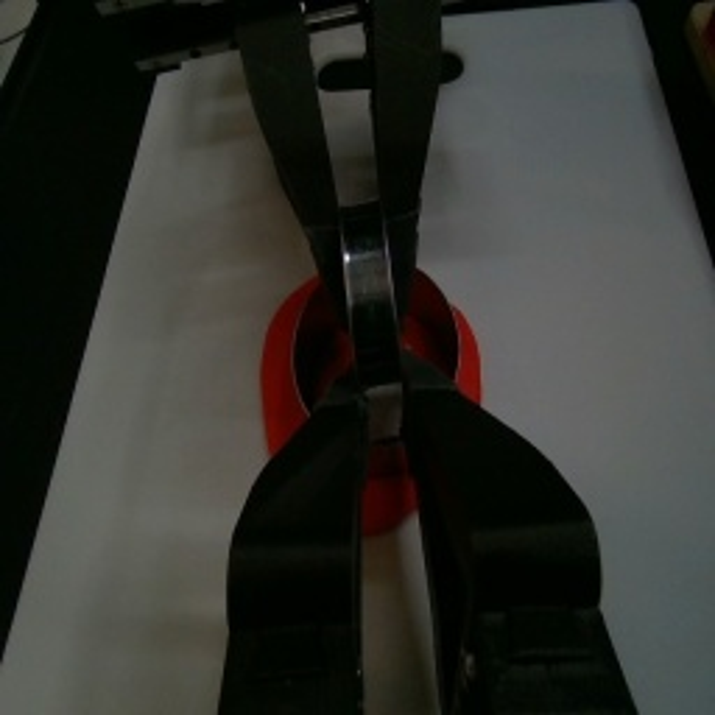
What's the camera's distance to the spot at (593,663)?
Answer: About 6.5 centimetres from the camera.
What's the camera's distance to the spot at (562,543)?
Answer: About 7.1 centimetres from the camera.
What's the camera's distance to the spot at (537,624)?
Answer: About 6.9 centimetres from the camera.
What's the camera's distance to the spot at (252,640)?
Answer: About 6.9 centimetres from the camera.
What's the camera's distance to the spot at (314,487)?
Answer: About 8.6 centimetres from the camera.
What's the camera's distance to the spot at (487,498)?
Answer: About 8.0 centimetres from the camera.
